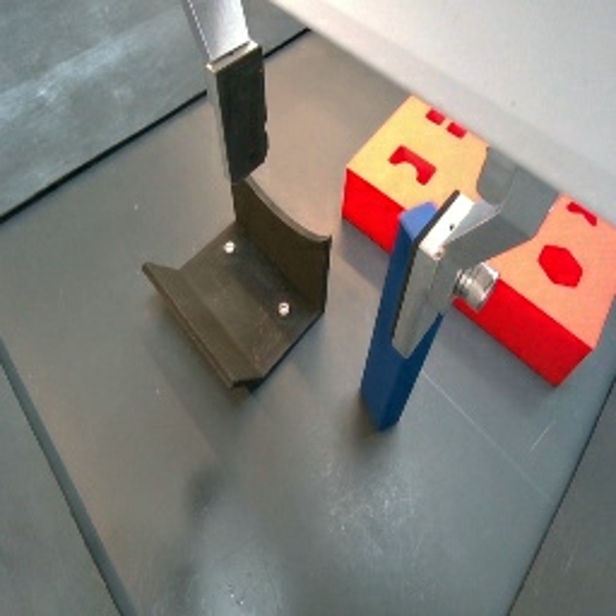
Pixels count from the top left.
From where this photo was taken, how far away is the bar located at (383, 376)? In m, please. A rough figure will do. Number only.
=> 0.26
From where this photo was taken, how far away is the spot at pixel (191, 198)? In m, please. A rough figure will do. Number only.
=> 0.40
From where this photo was taken, how far away is the spot at pixel (186, 56)? In m, please. A rough figure will do. Number only.
=> 0.47
From where this photo was taken, how far away is the spot at pixel (391, 484)? In m, please. A rough figure will do. Number only.
=> 0.28
From where this photo was taken, how far away is the spot at pixel (15, 131)? In m, please. A rough figure will do. Number only.
=> 0.39
From where this photo was taken, how far away is the spot at pixel (364, 116)? In m, please. A rough figure will do. Number only.
=> 0.47
